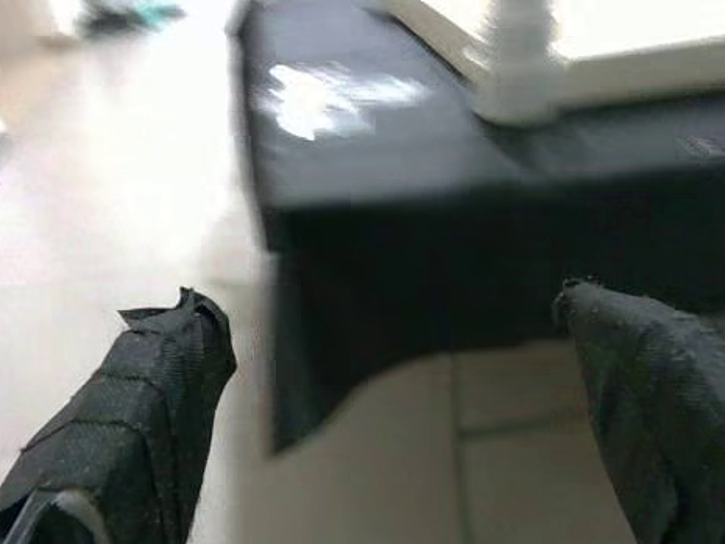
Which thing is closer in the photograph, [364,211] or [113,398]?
[113,398]

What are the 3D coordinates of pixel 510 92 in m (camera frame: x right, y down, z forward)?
(0.090, -0.108, 0.381)

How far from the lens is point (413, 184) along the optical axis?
0.33m

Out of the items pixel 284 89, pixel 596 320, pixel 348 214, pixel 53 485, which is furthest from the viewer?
pixel 284 89

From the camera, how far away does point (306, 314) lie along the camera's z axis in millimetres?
321

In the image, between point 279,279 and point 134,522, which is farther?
point 279,279

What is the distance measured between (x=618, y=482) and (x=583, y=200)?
0.26 m

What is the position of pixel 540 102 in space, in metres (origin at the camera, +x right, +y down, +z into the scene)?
(0.108, -0.103, 0.381)

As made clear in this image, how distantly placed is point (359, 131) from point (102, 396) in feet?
1.15

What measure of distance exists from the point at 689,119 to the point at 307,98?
25.4 cm

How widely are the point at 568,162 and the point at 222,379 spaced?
29.0cm

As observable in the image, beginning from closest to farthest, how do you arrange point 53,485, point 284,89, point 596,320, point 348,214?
point 53,485 < point 596,320 < point 348,214 < point 284,89

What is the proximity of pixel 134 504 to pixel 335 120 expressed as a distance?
0.38 metres

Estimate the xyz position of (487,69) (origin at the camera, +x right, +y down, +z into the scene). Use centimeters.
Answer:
(7.7, -12.4, 38.6)

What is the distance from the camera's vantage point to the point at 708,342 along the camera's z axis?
0.08 m

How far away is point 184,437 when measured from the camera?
3.21 inches

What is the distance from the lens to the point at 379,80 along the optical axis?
19.28 inches

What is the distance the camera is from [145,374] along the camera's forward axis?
76 millimetres

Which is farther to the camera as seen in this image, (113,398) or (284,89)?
(284,89)

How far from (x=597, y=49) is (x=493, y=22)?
0.08 m

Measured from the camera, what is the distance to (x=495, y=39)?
375 mm

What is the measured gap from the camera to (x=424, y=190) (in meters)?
0.33

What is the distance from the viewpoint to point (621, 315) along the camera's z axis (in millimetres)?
89
